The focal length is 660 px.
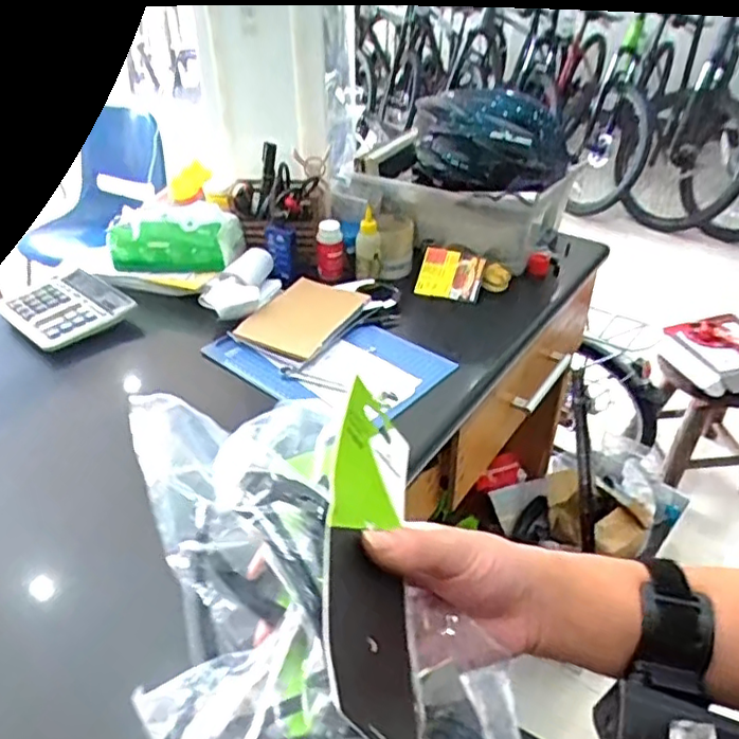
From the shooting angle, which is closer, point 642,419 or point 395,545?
point 395,545

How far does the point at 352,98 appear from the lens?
141.9 centimetres

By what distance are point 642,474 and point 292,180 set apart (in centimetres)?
119.0

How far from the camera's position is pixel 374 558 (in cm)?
30.4

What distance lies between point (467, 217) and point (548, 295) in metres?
0.202

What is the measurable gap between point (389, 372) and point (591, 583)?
2.012ft

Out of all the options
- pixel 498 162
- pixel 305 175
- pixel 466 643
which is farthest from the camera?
pixel 305 175

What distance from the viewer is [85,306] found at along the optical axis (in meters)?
1.038

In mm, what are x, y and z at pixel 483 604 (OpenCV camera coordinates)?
(59, 122, 345)

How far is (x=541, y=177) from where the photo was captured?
3.733 ft

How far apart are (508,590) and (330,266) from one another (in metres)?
0.882

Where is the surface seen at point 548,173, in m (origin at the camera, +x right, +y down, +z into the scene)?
(0.306, -0.334, 1.127)

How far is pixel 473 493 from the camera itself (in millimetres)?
1608

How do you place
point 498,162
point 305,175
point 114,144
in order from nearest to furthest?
1. point 498,162
2. point 305,175
3. point 114,144

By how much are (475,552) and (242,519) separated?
0.127 metres

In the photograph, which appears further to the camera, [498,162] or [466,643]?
[498,162]

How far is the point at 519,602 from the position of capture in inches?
14.01

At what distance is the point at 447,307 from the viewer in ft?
3.627

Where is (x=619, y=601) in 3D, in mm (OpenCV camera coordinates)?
(135, 125, 357)

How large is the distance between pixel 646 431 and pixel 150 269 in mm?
1366

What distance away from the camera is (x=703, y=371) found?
1765 millimetres

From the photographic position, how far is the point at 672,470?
201.1 centimetres

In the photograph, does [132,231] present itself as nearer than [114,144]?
Yes
